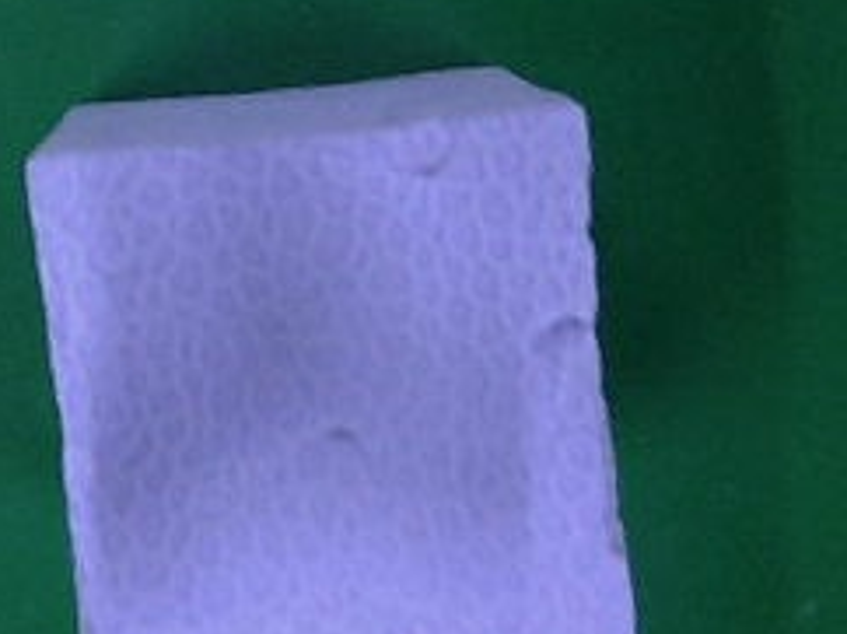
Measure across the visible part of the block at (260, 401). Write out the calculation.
Real size: about 6.1 cm
Edge pixels: (64, 421), (600, 369)
Apparent size = sqrt((600 - 64)^2 + (421 - 369)^2) = 539 px
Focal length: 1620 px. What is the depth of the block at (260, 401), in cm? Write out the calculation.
Distance from the camera = focal length * real size / apparent size = 1620 * 6.1 / 539 = 18.3 cm
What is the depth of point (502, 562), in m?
0.18
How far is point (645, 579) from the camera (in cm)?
22.9
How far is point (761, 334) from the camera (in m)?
0.23
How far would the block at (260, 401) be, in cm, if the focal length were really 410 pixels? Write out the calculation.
Distance from the camera = focal length * real size / apparent size = 410 * 6.1 / 539 = 4.6 cm
